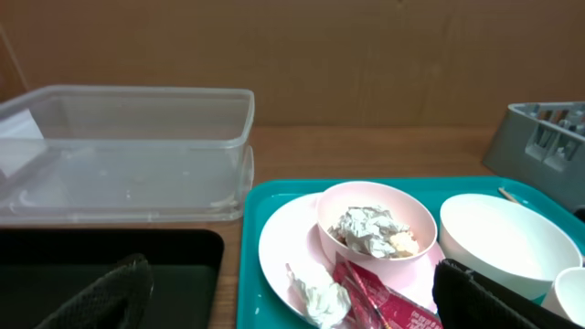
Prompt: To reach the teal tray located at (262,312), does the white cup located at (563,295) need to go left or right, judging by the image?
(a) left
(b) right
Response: (a) left

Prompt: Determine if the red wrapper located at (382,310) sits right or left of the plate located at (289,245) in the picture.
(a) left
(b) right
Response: (b) right

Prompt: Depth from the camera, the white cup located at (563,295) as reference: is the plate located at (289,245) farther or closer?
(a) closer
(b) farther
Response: (b) farther

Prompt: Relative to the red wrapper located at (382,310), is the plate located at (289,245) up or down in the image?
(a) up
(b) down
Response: (a) up

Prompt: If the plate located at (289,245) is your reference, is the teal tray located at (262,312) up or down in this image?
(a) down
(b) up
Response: (a) down

